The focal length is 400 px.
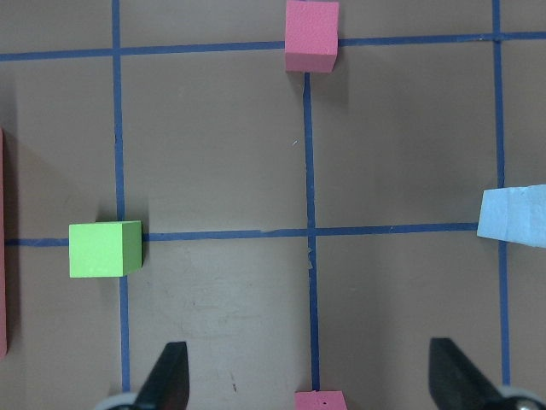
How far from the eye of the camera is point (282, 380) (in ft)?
1.639

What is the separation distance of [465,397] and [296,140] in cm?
41.0

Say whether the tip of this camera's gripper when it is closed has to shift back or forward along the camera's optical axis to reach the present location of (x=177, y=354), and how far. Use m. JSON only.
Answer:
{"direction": "back", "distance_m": 0.026}

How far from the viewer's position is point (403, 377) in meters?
0.498

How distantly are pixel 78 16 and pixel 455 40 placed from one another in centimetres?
48.3

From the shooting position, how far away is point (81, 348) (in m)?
0.503

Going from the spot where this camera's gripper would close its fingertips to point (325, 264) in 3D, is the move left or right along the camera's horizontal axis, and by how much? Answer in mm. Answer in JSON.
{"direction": "right", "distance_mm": 51}

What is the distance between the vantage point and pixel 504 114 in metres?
0.499

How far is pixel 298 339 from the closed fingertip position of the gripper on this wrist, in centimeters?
35.7

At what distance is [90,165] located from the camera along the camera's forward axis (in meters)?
0.504

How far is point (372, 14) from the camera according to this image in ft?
1.644

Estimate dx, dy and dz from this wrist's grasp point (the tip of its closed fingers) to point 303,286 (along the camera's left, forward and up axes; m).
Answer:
(-0.023, 0.339, -0.043)

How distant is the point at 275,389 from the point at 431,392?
0.394 metres

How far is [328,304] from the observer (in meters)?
0.499

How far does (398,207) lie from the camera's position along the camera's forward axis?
49.9 cm

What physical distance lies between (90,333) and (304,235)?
29.9 cm

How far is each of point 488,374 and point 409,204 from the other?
23.6cm

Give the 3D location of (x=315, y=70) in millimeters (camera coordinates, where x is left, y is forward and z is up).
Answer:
(-50, 492, 169)

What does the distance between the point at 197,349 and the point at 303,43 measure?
1.283 ft

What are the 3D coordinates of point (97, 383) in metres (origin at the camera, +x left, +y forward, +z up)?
(0.226, 0.502, -0.224)

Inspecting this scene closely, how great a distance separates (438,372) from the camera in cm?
13.7

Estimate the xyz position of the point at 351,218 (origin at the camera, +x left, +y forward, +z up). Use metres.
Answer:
(-0.096, 0.500, -0.015)
